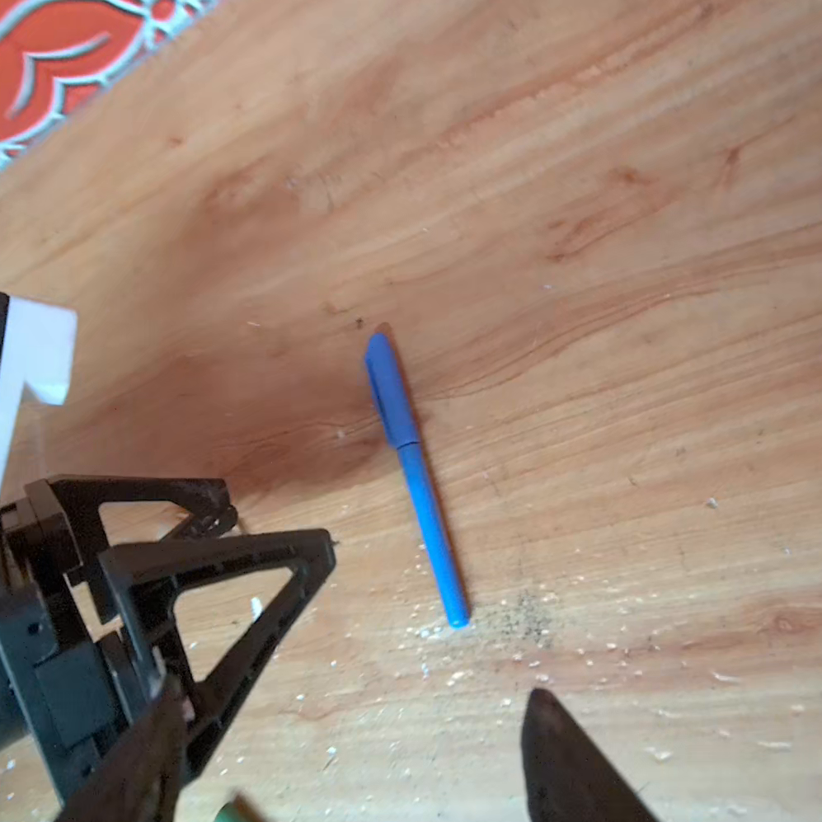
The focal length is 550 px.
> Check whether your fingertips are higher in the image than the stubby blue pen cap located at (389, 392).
No.
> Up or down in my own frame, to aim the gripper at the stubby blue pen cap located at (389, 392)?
To aim directly at the stubby blue pen cap located at (389, 392), the end effector must shift, in its own frame, down.
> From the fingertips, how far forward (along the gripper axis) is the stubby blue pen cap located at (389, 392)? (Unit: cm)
The stubby blue pen cap located at (389, 392) is 18.8cm ahead.
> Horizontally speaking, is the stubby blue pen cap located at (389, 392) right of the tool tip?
yes
